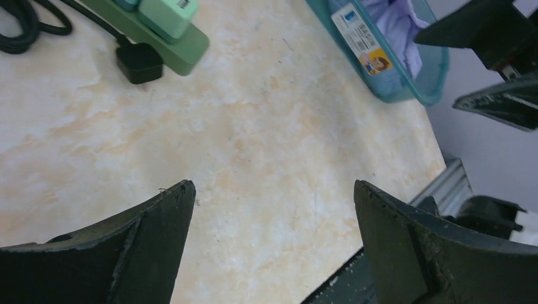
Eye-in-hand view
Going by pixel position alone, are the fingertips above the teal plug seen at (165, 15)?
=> No.
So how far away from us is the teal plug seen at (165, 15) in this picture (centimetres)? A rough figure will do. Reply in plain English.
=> The teal plug seen at (165, 15) sits 24 cm from the camera.
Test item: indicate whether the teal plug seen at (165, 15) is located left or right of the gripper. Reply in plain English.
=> To bring the tool in line with the teal plug seen at (165, 15), nudge it left.
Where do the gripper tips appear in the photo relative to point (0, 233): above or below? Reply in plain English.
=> The gripper tips appear above point (0, 233) in the photo.
